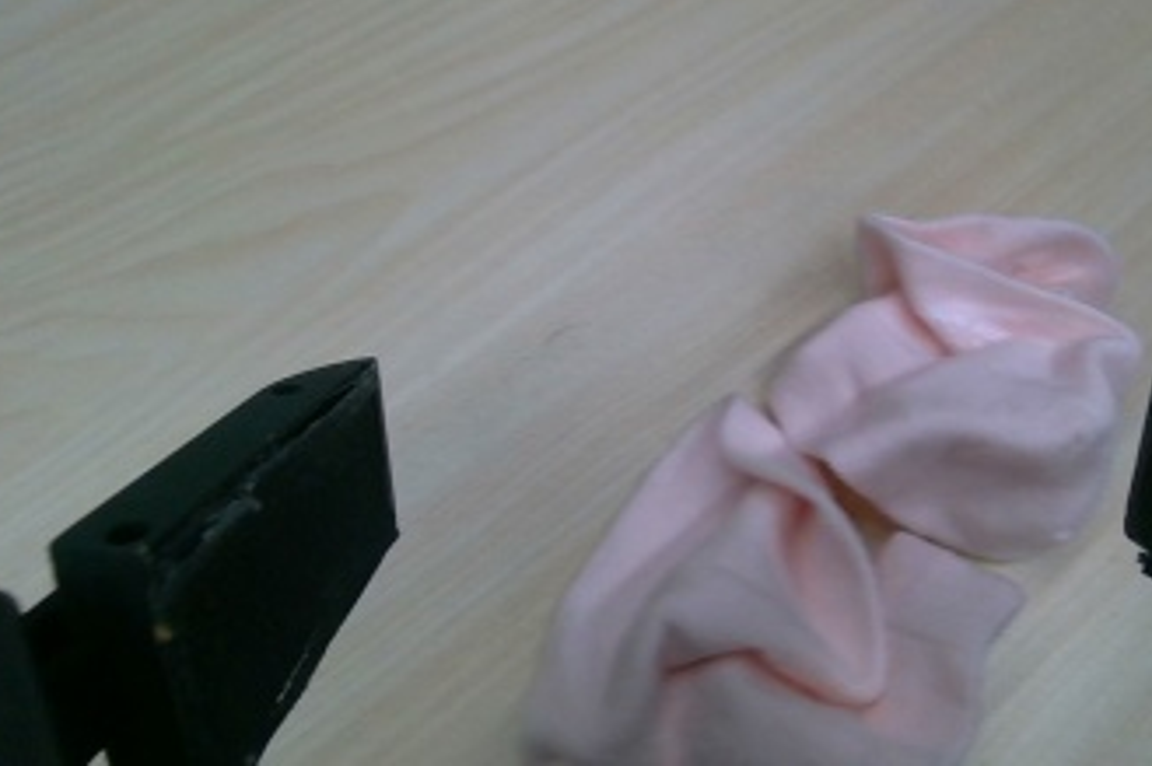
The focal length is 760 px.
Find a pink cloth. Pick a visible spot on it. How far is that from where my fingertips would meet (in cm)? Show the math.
Where the fingertips would meet: pixel (754, 397), depth ≈ 11.4 cm
Pink cloth: pixel (768, 641), depth ≈ 15.4 cm
Ahead = object depth - fingertip depth = 15.4 - 11.4 = 4.0 cm
Right of the fingertips ≈ 0.6 cm
Down from the fingertips ≈ 5.3 cm
Total distance = √(ahead² + right² + down²) = √(4.0² + 0.6² + 5.3²) = 6.7 cm
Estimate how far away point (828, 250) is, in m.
0.210
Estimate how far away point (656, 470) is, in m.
0.177
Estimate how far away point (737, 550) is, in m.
0.163
